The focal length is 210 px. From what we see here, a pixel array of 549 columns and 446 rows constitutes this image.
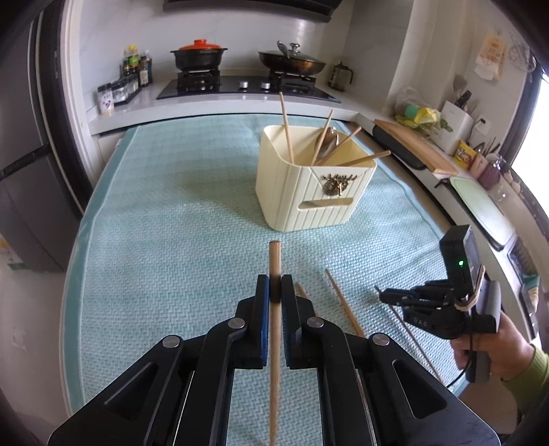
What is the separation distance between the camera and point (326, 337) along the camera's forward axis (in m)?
0.068

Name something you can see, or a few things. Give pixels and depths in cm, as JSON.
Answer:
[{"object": "chopstick", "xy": [274, 260], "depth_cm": 12.8}]

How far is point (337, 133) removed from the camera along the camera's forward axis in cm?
34.7

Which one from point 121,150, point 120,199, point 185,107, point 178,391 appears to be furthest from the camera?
point 185,107

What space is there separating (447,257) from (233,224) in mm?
297

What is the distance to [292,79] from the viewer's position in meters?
0.787

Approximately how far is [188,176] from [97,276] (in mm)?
262

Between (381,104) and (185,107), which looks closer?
(185,107)

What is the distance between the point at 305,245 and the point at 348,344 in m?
0.260

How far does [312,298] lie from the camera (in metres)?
0.272

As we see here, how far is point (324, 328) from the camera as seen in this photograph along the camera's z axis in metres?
0.073

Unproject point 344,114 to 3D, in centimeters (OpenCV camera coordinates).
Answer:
(28.9, -45.4, 73.2)

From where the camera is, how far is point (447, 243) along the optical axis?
14.5 centimetres

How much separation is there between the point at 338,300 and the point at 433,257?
26.2cm

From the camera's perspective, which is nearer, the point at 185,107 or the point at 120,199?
the point at 120,199

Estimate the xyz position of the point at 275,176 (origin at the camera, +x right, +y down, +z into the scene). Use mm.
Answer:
(3, -68, 281)

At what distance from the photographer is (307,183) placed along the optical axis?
26.9 centimetres

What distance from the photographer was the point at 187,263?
27.8cm
